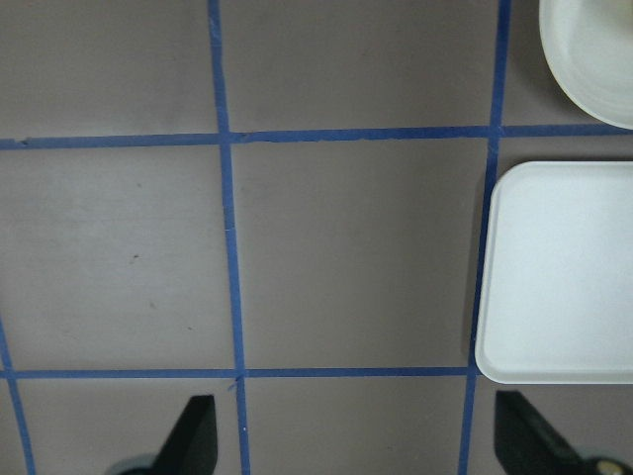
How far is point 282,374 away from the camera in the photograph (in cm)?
47.8

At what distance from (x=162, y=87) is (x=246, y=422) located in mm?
348

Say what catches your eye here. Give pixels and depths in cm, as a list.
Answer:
- tray [564, 267]: 43.7 cm

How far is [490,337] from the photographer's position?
45.8 centimetres

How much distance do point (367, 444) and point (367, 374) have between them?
3.47 inches

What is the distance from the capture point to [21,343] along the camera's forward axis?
475mm

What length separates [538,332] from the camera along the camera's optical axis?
45.6 centimetres

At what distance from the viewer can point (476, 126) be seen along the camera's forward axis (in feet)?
1.32

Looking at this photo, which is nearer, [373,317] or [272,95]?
[272,95]

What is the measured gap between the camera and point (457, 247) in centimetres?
43.5

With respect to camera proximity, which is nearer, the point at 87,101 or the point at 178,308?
the point at 87,101

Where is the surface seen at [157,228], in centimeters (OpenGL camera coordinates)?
(-15.2, 0.9, -43.5)

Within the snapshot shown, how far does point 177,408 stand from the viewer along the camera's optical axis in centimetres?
49.4

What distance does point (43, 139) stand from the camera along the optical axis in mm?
413

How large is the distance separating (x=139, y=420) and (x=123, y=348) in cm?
8.8

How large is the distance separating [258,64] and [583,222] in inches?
12.80

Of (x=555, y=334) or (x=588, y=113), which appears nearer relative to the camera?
(x=588, y=113)

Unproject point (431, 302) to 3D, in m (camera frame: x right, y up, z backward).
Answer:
(0.111, -0.064, -0.451)
